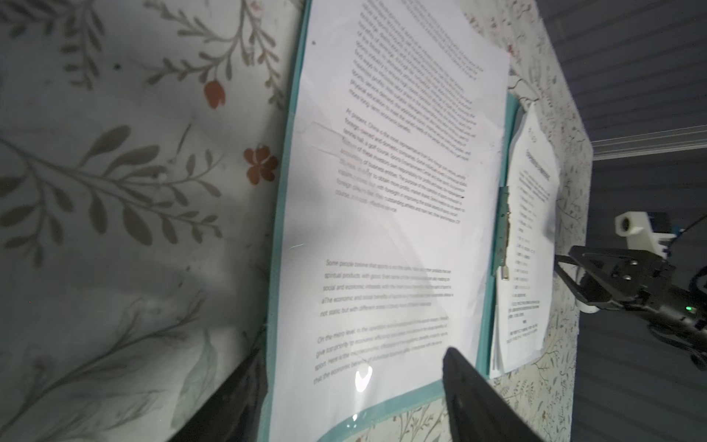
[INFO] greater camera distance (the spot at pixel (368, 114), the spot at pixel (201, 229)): the spot at pixel (368, 114)
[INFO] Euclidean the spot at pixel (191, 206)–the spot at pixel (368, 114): 10.9 cm
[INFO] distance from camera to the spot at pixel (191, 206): 9.9 cm
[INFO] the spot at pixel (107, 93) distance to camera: 8.3 cm
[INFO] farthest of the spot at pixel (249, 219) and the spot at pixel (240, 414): the spot at pixel (249, 219)
